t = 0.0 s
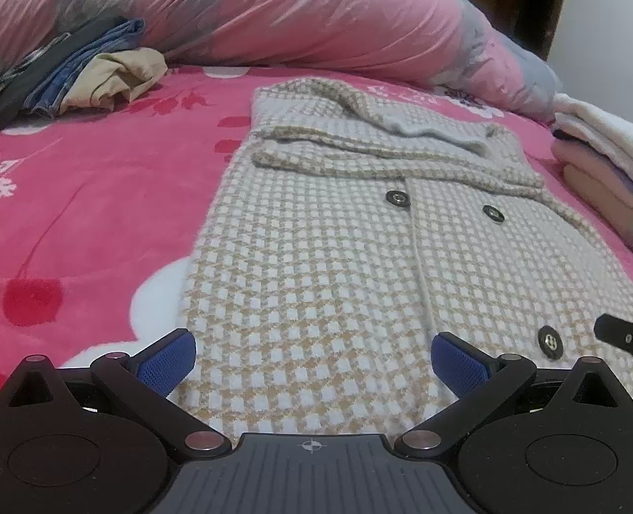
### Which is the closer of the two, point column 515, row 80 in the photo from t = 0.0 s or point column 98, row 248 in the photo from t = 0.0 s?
Point column 98, row 248 in the photo from t = 0.0 s

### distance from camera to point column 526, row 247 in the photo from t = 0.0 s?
About 34 centimetres

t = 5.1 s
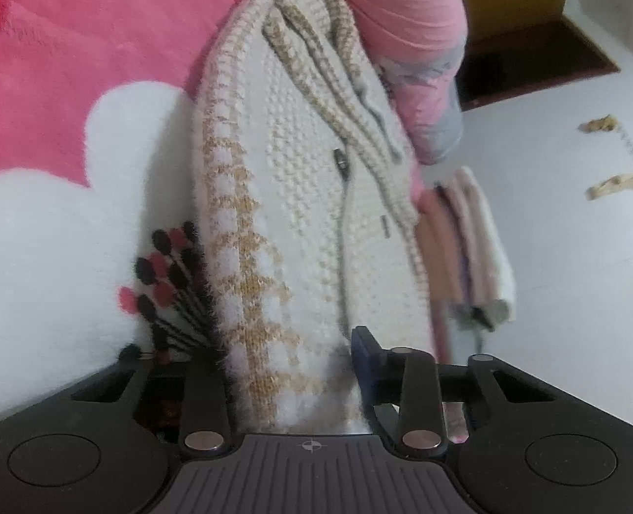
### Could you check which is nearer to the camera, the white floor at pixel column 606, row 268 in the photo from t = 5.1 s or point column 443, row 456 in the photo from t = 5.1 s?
Point column 443, row 456 in the photo from t = 5.1 s

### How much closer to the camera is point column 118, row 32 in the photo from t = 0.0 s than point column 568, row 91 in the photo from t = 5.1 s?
133 centimetres

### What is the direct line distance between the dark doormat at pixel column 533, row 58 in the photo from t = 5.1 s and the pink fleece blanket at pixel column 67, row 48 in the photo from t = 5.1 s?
About 298 centimetres

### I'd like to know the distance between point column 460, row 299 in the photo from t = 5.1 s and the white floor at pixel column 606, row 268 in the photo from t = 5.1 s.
About 126 centimetres

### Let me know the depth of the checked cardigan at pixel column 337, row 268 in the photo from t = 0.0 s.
About 26 centimetres

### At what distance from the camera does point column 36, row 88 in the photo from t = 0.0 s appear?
About 40 centimetres

